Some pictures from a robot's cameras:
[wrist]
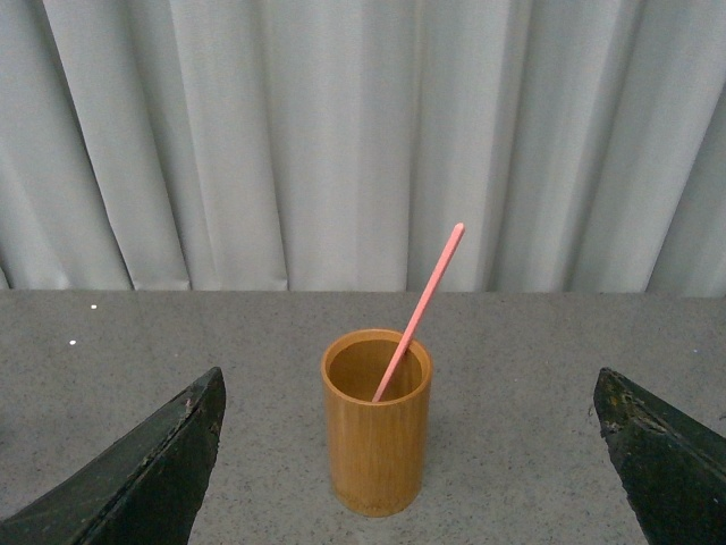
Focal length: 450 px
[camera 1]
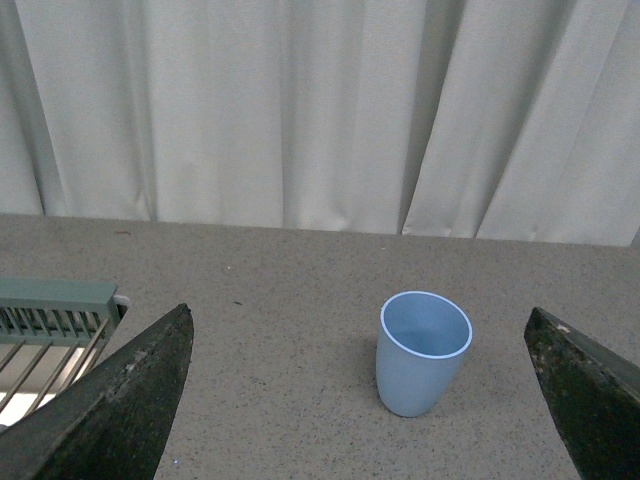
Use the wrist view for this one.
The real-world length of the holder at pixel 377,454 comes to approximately 14.7 cm.
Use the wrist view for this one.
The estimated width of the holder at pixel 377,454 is 7.2 cm.
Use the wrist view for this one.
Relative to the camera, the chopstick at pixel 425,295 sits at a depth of 33.4 cm.
